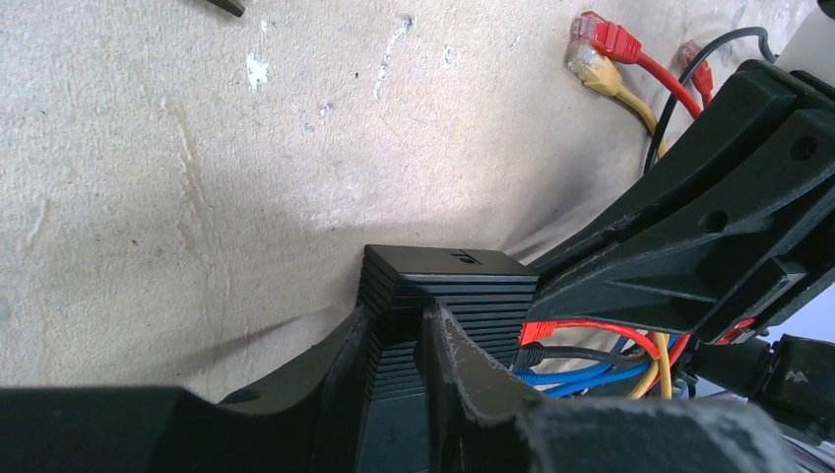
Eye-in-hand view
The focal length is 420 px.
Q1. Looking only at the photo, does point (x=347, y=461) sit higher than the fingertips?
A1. no

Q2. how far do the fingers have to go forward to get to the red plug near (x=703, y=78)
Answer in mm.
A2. about 189 mm

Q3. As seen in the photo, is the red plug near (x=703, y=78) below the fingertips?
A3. no

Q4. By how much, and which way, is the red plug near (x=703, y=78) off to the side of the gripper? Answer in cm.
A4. right 19.7 cm

